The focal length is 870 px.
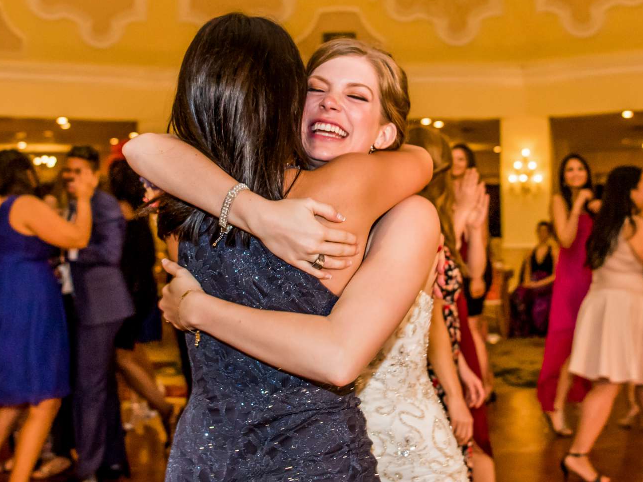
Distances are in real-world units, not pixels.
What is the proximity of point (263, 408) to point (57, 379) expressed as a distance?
9.24 ft

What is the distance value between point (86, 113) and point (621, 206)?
8.49 meters

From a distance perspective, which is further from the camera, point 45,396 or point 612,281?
point 612,281

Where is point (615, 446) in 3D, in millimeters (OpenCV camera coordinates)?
(1632, 1140, 4951)

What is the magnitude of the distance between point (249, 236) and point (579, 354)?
11.4 feet

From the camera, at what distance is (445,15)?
37.7 feet

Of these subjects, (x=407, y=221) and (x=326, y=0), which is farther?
(x=326, y=0)

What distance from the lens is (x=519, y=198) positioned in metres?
11.9

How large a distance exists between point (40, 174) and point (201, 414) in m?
17.2

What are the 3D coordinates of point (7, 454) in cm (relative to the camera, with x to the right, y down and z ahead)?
(-176, 119, 490)

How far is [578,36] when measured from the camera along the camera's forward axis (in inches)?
441

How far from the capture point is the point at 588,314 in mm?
4397

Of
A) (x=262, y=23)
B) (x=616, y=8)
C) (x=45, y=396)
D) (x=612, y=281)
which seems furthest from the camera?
(x=616, y=8)

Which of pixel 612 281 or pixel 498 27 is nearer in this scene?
pixel 612 281

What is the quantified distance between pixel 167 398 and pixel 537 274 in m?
4.81

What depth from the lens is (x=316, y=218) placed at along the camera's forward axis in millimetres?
1142

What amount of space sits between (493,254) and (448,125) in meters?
2.32

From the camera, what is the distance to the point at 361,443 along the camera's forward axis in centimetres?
121

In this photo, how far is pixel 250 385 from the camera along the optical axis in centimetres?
117

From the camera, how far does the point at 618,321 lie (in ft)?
14.0

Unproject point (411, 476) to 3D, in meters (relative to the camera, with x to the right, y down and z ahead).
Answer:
(0.18, 0.48, 1.81)

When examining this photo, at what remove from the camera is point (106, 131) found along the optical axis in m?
13.0

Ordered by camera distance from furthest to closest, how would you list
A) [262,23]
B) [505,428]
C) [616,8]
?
[616,8]
[505,428]
[262,23]
